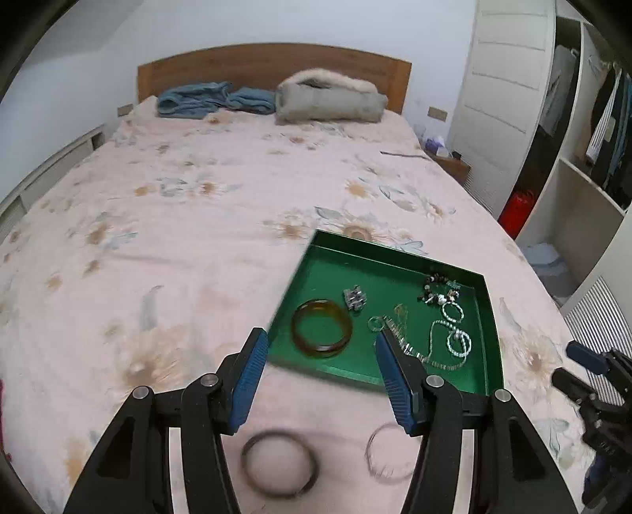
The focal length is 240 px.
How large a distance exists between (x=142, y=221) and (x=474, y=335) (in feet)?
2.13

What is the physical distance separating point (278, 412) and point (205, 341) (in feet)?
0.39

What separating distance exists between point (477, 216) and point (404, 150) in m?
0.52

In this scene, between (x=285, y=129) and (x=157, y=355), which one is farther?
(x=285, y=129)

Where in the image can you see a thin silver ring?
(389,453)

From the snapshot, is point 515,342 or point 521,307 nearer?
point 515,342

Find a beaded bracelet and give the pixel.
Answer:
(441, 291)

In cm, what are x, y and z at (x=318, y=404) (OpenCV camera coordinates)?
(-0.3, 14.2, 22.9)

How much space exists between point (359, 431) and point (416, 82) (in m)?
1.90

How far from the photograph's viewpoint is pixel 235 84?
3.743 ft

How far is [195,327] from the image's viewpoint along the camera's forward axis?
0.880 feet

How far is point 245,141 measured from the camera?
0.80 m

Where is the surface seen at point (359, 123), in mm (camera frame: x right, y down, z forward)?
(185, -709, 1024)

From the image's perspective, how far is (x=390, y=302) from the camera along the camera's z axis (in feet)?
1.11

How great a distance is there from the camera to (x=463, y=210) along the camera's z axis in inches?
23.62

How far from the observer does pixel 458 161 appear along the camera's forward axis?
4.422ft

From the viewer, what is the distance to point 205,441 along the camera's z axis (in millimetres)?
46

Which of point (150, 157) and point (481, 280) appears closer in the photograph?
point (481, 280)

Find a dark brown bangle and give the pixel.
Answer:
[279,469]

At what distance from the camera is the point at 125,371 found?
0.20 meters

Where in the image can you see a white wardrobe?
[510, 99]

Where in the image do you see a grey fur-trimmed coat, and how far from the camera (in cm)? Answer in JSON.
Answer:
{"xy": [332, 99], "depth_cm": 93.4}

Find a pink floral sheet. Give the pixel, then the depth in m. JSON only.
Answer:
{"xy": [178, 237], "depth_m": 0.380}
